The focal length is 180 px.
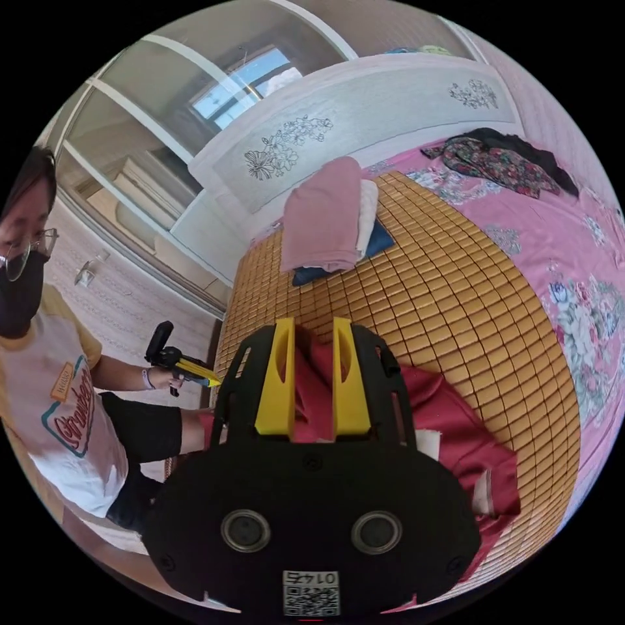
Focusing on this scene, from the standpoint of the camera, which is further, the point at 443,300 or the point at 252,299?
the point at 252,299

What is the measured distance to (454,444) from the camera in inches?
6.18

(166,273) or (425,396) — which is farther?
(166,273)

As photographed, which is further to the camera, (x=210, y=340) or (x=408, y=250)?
(x=210, y=340)

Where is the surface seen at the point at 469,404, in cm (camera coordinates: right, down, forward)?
(21.2, 11.7, 18.0)

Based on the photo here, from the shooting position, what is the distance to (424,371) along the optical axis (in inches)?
8.94

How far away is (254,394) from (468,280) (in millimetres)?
363

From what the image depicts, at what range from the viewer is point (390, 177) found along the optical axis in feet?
1.717

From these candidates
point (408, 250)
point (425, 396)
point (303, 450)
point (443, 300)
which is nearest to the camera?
point (303, 450)

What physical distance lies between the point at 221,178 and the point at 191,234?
20.62 inches

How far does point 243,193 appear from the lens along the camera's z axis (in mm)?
708

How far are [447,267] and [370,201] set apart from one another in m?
0.229

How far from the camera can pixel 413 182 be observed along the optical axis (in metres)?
0.448

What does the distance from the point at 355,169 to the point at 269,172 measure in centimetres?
49.7

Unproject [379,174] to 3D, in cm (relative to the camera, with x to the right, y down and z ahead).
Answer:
(26.4, -57.6, 57.0)

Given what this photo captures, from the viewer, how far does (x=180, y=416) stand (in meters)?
0.397

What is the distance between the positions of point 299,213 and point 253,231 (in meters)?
0.552

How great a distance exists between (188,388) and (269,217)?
1.358 meters

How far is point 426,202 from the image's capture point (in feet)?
1.267

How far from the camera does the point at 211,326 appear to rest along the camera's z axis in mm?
1561

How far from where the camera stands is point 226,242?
1.078 m

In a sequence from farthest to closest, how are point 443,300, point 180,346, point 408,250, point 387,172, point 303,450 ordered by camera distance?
point 180,346, point 387,172, point 408,250, point 443,300, point 303,450

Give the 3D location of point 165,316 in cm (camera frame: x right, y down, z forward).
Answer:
(-119.8, -1.8, 120.6)
